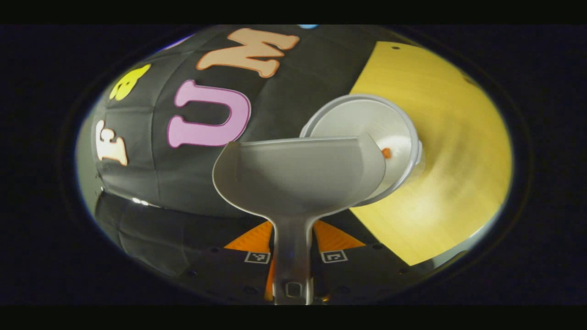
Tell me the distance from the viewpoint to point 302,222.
Looks like 11.3 cm.
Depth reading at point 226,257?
6.5 cm or so.
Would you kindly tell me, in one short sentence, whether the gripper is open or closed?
It is closed around a handle.
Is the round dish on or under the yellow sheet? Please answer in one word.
On
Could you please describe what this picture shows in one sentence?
A gripper with orange fingers holds a grey scoop like a dustpan over a black surface with colourful letters, near a round pale dish and a yellow sheet.
